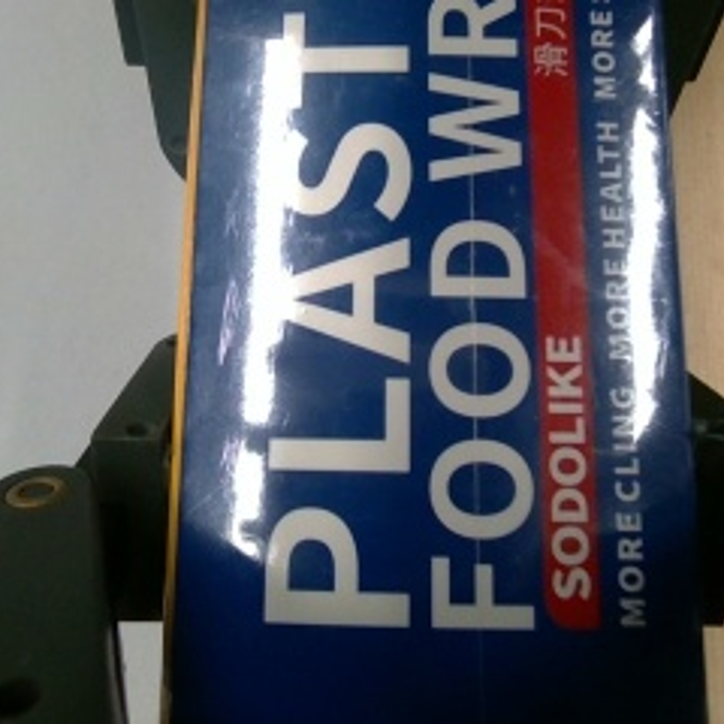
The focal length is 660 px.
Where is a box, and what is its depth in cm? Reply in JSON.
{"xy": [432, 553], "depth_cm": 6.6}
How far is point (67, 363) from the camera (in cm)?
16.8
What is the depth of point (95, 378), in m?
0.167
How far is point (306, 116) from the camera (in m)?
0.073
